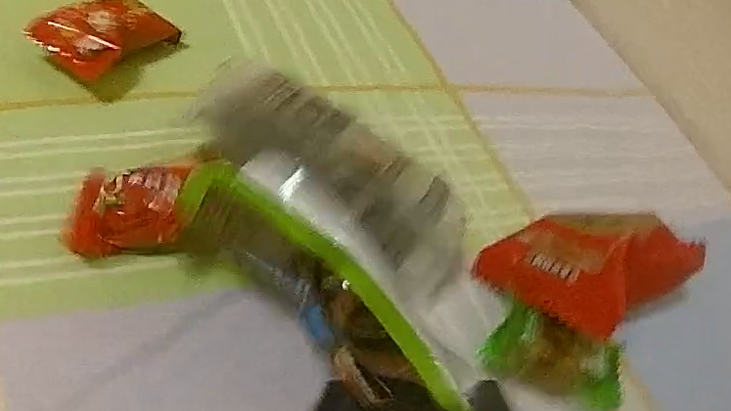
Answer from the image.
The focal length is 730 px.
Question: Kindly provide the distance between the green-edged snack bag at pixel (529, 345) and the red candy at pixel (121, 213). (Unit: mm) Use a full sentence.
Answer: The vector from the green-edged snack bag at pixel (529, 345) to the red candy at pixel (121, 213) has a length of 114 mm.

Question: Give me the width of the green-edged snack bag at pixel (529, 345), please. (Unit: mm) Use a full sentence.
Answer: The green-edged snack bag at pixel (529, 345) has a width of 19 mm.

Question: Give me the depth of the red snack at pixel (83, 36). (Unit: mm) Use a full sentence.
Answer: Relative to the camera, the red snack at pixel (83, 36) sits at a depth of 210 mm.

